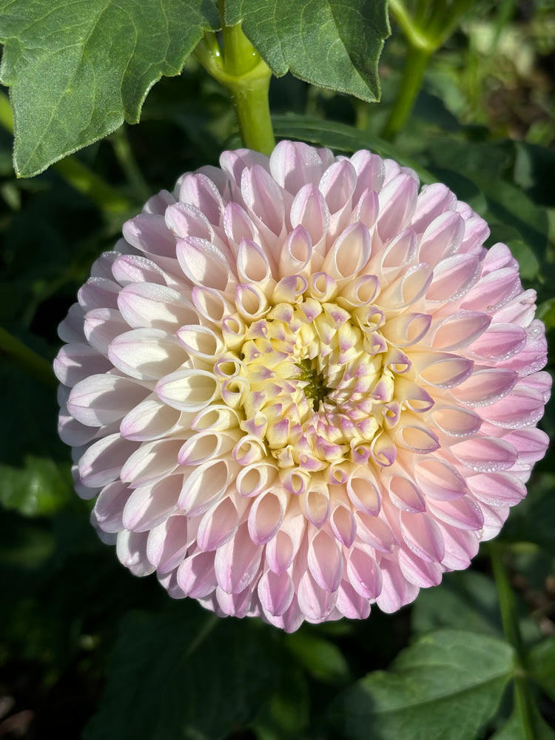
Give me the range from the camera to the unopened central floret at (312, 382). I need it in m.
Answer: 0.242 meters
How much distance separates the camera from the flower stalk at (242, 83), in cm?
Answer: 23.2 centimeters
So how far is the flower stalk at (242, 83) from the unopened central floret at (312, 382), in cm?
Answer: 6.6 centimeters
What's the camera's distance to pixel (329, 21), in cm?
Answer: 20.1 centimeters
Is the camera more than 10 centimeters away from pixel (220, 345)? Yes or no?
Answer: yes
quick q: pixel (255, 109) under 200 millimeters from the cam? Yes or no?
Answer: no
